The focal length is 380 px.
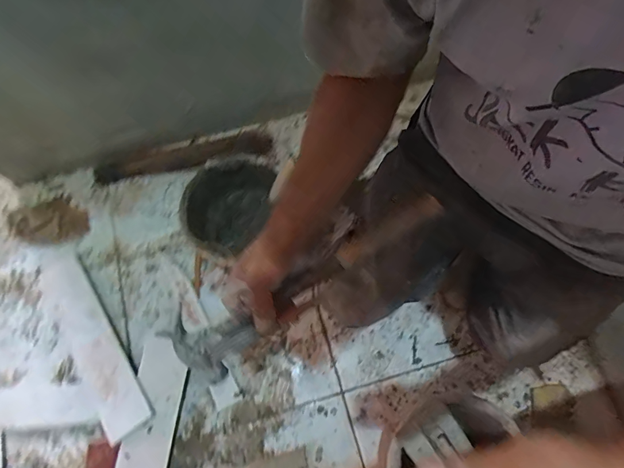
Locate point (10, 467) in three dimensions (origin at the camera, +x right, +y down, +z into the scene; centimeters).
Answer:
(-73.6, 57.0, 93.8)

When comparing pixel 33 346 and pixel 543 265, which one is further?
pixel 33 346

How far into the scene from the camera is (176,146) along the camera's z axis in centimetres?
120.4

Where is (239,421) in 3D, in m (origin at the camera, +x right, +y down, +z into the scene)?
(-0.180, 0.464, 0.952)

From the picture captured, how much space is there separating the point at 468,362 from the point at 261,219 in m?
0.672

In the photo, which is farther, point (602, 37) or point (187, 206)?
point (187, 206)

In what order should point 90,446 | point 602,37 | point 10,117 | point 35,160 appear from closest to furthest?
1. point 602,37
2. point 10,117
3. point 90,446
4. point 35,160

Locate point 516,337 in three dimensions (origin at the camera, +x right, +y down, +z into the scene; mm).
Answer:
(334, 169, 626)

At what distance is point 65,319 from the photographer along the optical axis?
1.066 metres

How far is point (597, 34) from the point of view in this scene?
18.1 cm

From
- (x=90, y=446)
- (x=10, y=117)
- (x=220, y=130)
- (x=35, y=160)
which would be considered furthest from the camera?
(x=220, y=130)

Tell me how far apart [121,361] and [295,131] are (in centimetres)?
82.1

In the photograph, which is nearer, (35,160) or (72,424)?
(72,424)

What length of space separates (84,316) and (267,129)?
77.4 cm

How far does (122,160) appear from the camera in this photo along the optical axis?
1.168 m

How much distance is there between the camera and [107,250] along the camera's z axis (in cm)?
110.9

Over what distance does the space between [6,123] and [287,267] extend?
76.8 centimetres

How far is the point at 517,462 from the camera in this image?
0.754 feet

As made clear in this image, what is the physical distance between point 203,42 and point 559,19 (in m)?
1.178

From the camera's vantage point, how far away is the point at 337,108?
0.412 m

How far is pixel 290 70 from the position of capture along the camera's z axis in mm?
1464

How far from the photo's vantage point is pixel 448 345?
3.315ft

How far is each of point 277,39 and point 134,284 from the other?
38.51 inches
